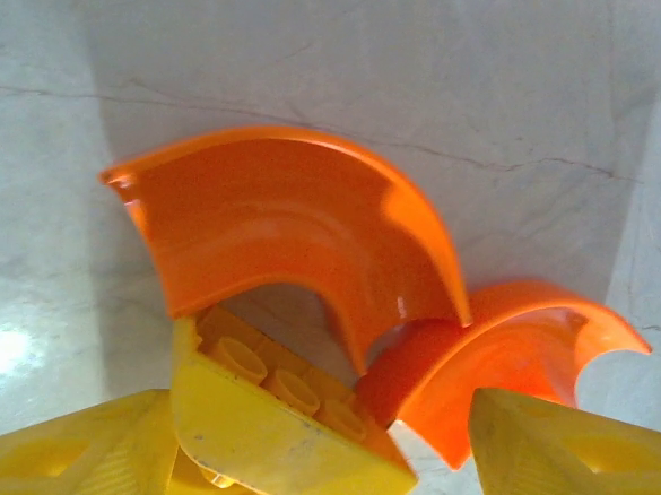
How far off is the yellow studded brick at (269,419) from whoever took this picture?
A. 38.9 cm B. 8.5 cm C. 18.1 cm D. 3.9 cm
B

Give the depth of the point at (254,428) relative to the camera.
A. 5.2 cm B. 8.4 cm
B

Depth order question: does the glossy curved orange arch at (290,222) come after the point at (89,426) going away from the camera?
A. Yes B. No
A

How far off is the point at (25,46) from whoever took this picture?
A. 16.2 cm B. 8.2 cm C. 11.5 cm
B

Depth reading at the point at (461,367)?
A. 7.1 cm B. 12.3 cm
B

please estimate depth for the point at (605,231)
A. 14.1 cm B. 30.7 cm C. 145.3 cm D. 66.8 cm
A

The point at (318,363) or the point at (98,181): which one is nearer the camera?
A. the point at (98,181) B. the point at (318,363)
A

